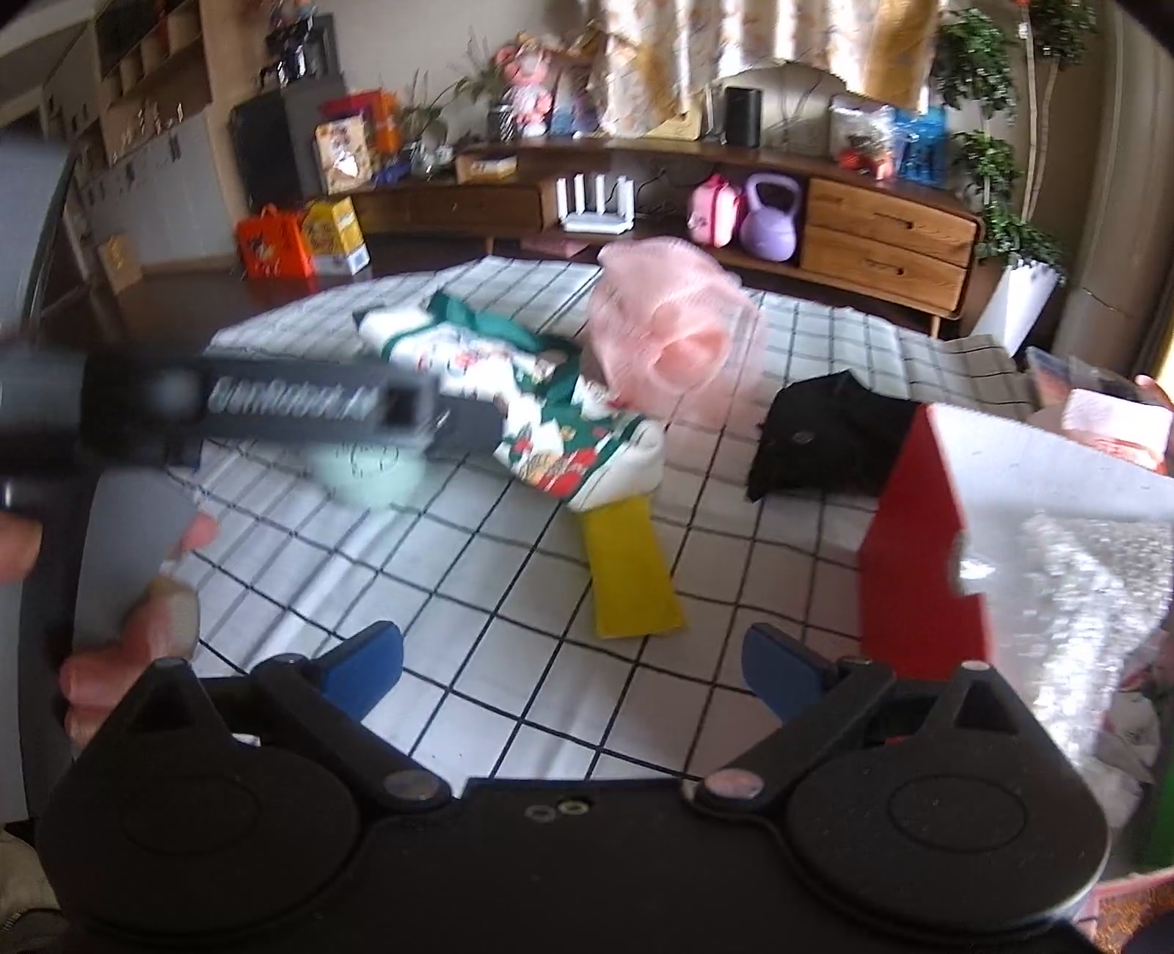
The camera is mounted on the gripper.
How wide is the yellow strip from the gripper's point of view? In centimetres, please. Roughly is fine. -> 4cm
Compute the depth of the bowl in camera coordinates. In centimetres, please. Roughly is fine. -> 30cm
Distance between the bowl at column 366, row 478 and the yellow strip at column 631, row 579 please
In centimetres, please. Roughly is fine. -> 16cm
